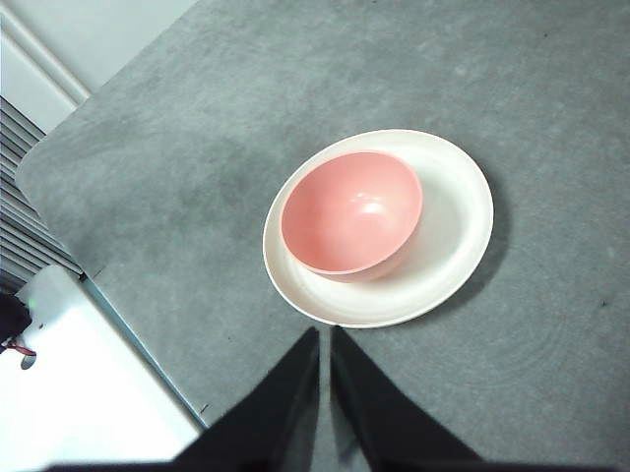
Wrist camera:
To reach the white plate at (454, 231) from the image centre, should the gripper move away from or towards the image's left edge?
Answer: away from
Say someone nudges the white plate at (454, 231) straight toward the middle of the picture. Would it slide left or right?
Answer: left
